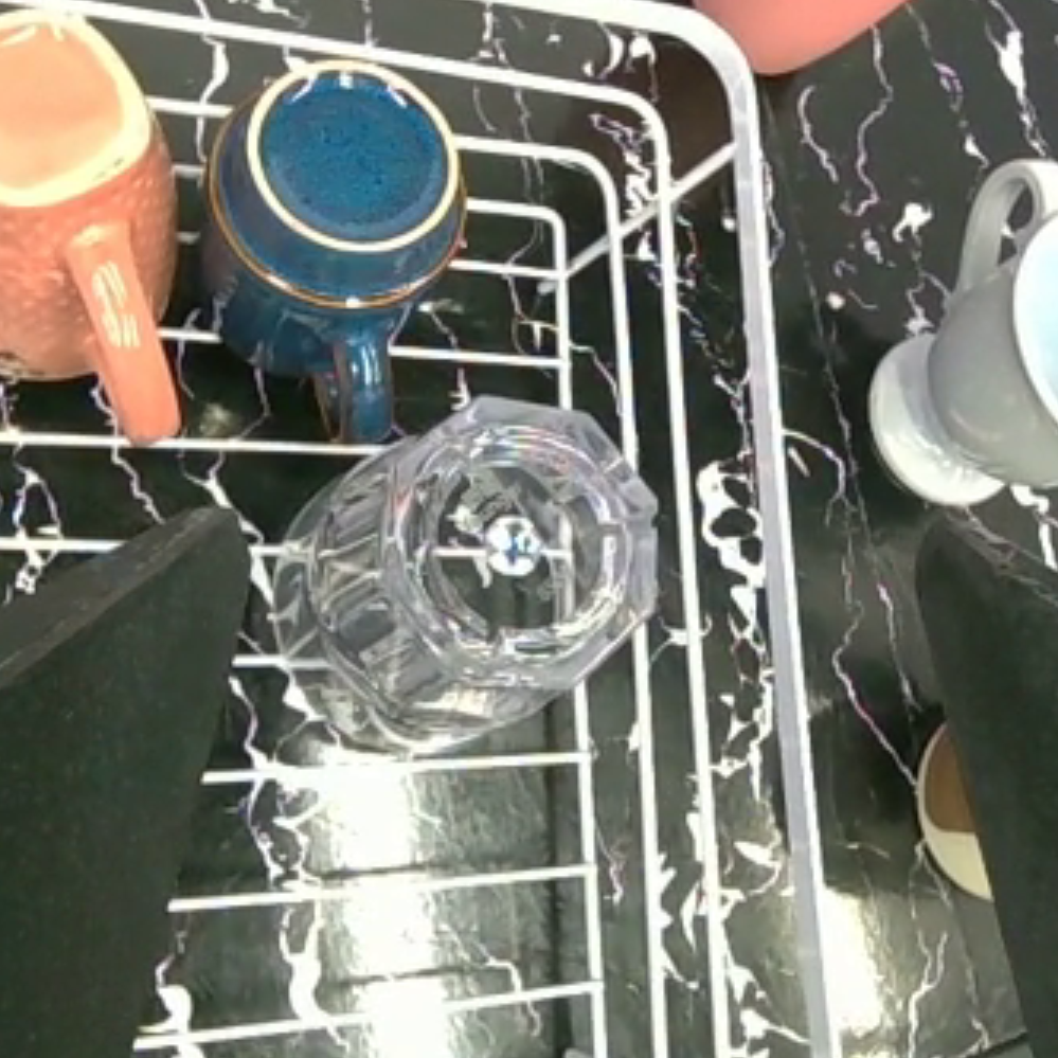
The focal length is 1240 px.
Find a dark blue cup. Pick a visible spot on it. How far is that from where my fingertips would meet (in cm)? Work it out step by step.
Where the fingertips would meet: at (582, 557), depth ≈ 14.9 cm
Dark blue cup: at (335, 208), depth ≈ 28.5 cm
Forward = object depth - fingertip depth = 28.5 - 14.9 = 13.6 cm
Right of the fingertips ≈ -5.9 cm
Down from the fingertips ≈ -6.3 cm
Straight-line distance = √(forward² + right² + down²) = √(13.6² + (-5.9)² + (-6.3)²) = 16.1 cm
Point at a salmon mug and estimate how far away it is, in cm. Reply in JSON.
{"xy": [33, 195], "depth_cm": 25.2}
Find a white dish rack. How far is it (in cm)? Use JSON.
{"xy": [548, 354], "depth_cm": 41.0}
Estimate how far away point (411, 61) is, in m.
0.336
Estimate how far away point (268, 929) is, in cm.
33.3
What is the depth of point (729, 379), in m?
0.432
